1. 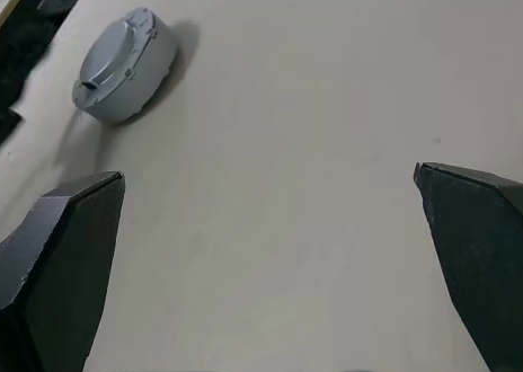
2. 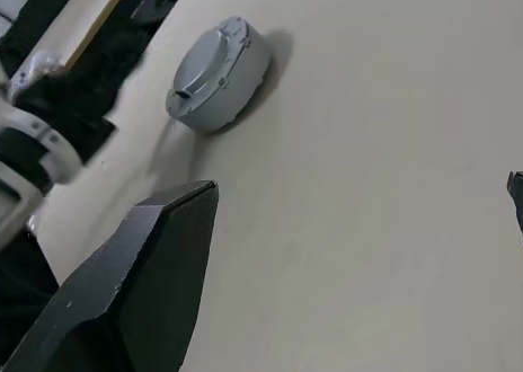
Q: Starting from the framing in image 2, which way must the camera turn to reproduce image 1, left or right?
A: right
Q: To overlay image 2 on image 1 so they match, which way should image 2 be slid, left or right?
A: left
